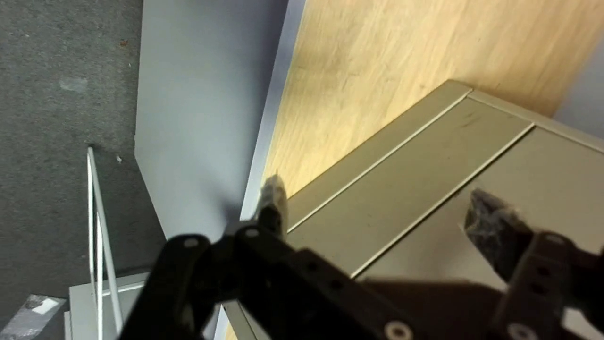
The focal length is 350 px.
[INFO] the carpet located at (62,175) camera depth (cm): 111
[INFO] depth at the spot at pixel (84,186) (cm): 117
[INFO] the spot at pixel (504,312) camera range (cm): 7
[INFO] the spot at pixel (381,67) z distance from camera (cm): 39
